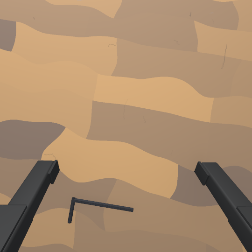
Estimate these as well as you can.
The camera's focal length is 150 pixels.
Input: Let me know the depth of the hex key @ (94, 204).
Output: 11.8 cm.
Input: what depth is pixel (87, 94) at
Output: 13.4 cm.
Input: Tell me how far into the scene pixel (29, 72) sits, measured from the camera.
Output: 13.6 cm.
